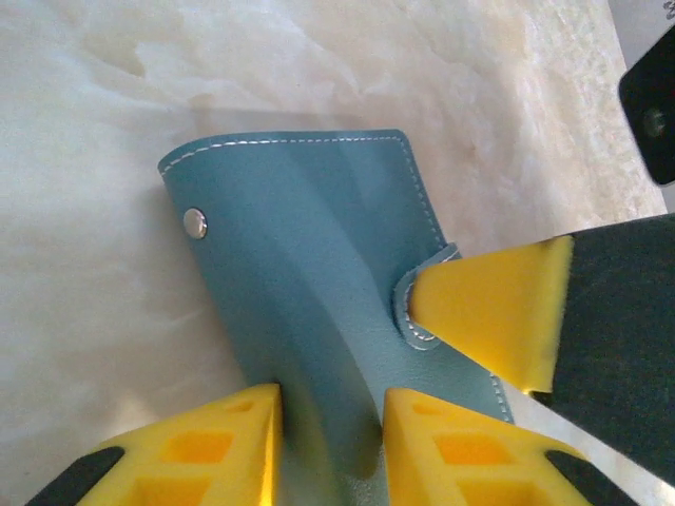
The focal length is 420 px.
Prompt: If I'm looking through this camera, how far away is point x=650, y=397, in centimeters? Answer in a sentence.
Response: Seen from the camera, point x=650, y=397 lies at a depth of 7.6 centimeters.

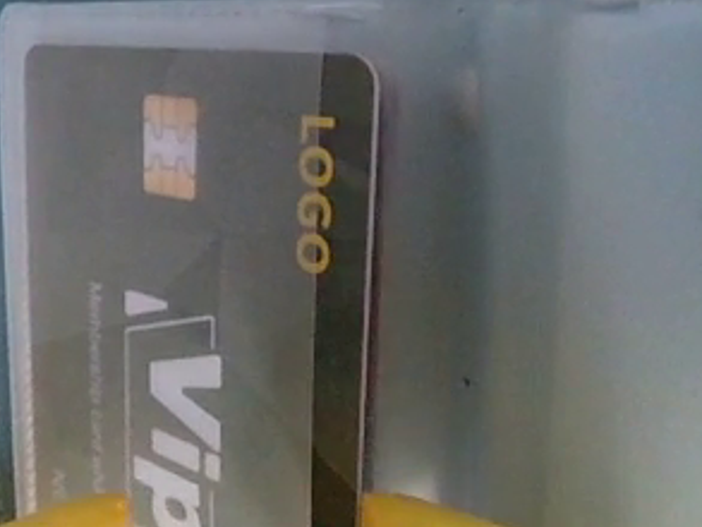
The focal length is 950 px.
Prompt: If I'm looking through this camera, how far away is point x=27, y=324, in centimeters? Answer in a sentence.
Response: Seen from the camera, point x=27, y=324 lies at a depth of 12.4 centimeters.

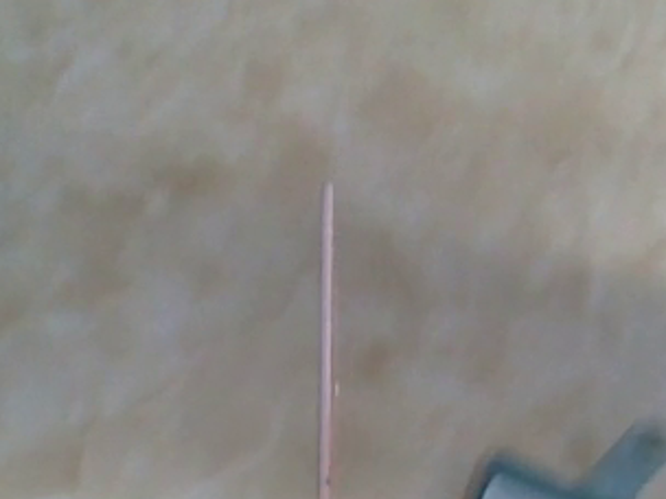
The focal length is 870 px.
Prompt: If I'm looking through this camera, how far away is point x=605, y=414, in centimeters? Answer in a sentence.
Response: Seen from the camera, point x=605, y=414 lies at a depth of 38.3 centimeters.

